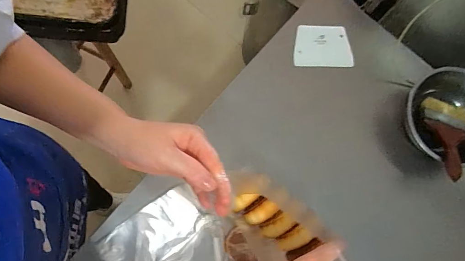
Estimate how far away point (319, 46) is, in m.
0.669
